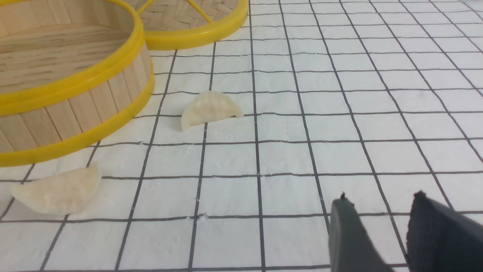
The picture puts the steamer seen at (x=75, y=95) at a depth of 27.7 centimetres.
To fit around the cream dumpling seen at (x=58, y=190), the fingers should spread 3.0 centimetres.
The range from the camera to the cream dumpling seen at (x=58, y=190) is 24.9 centimetres.
